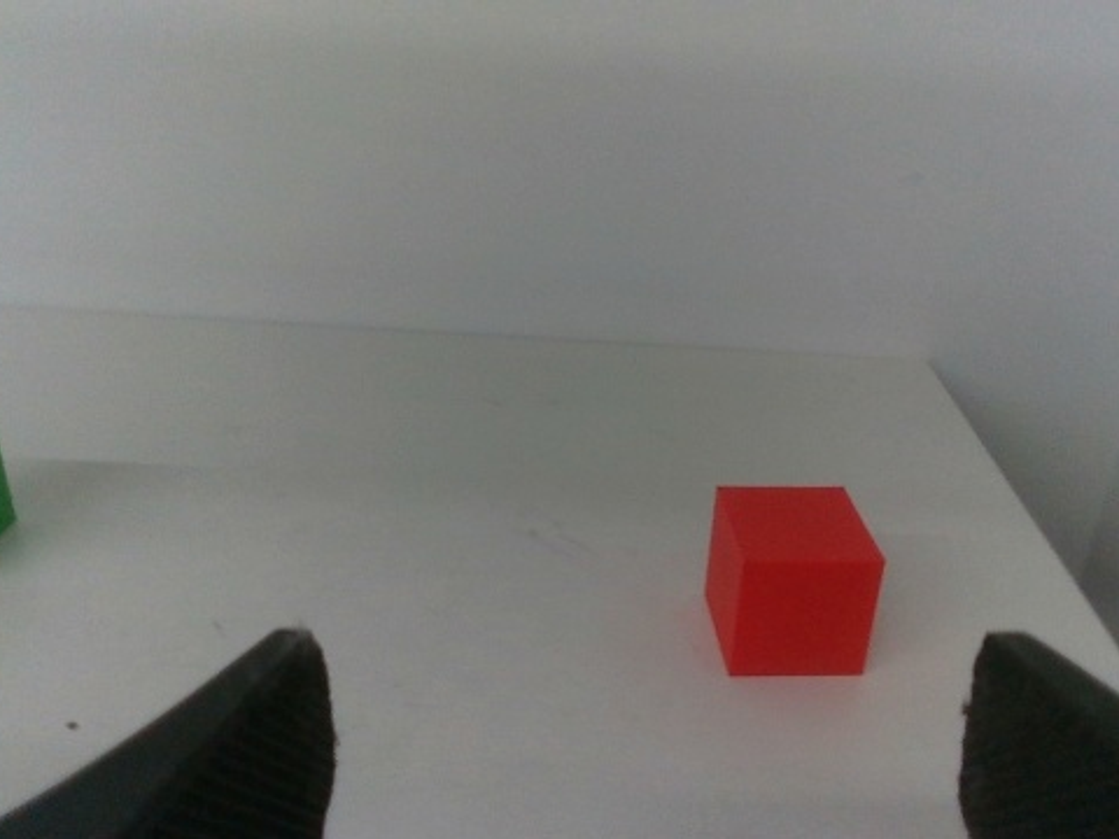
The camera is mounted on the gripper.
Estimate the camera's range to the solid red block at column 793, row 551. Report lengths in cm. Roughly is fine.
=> The camera is 36 cm from the solid red block at column 793, row 551.
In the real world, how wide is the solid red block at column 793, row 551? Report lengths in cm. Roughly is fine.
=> 7 cm
